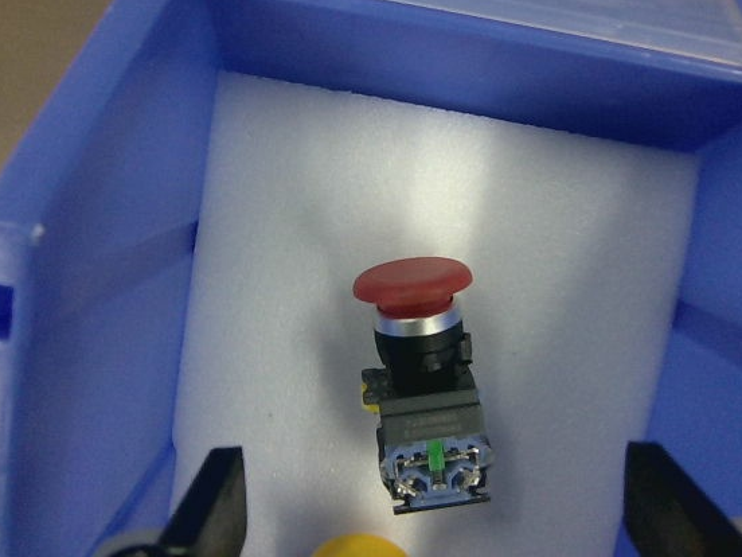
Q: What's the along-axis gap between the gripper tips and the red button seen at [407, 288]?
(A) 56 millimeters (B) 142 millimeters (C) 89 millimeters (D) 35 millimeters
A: (D)
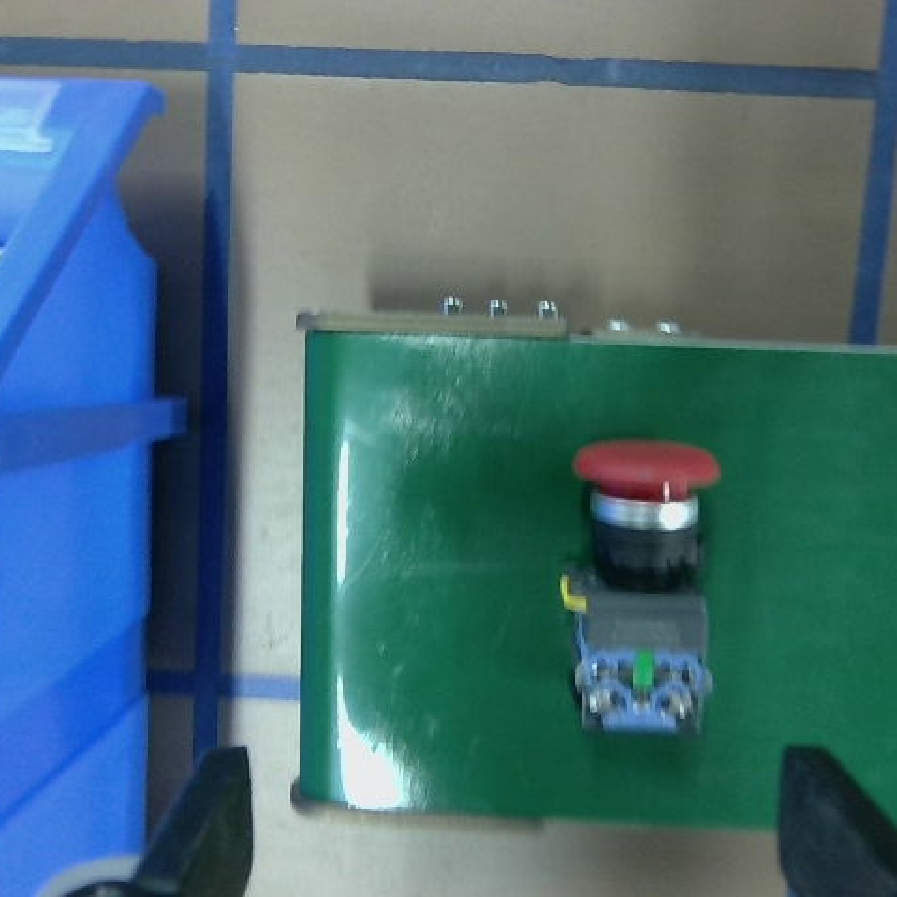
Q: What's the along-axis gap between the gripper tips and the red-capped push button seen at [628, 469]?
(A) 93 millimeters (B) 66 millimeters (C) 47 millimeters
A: (A)
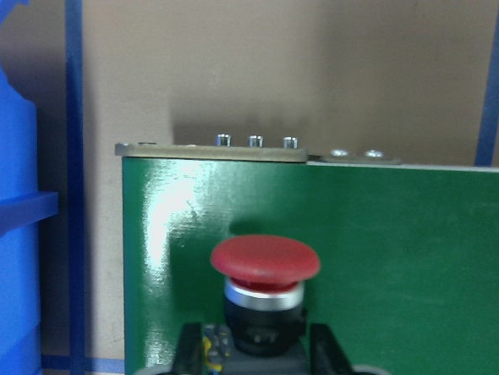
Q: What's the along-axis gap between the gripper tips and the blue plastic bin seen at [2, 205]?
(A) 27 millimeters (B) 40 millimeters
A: (A)
